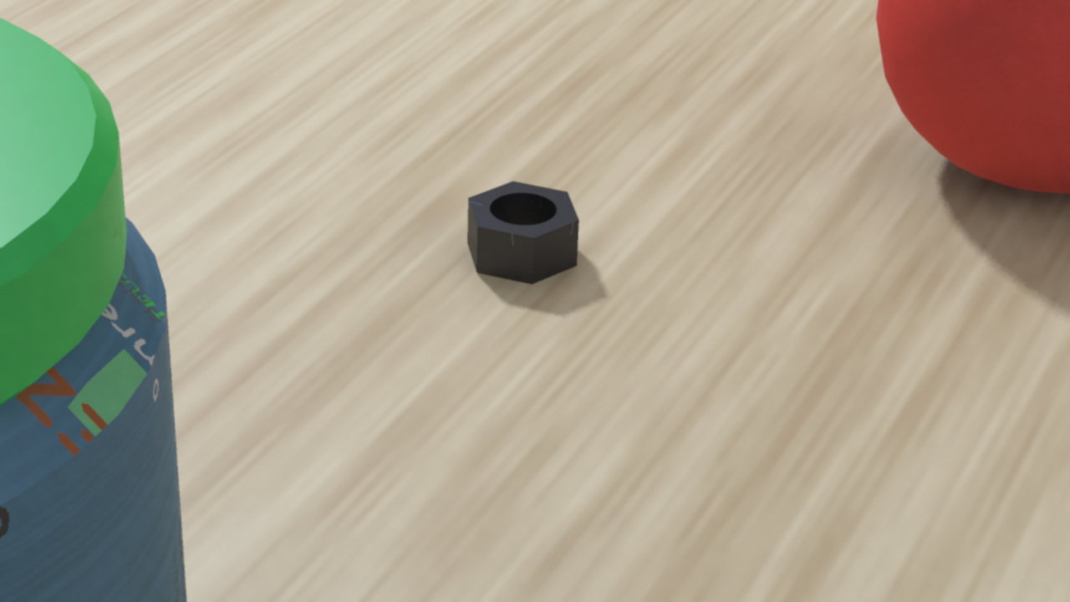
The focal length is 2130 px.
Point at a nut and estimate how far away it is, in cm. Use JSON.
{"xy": [522, 232], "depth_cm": 39.3}
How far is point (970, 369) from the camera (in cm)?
37.8
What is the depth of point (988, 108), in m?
0.404
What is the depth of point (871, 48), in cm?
49.3
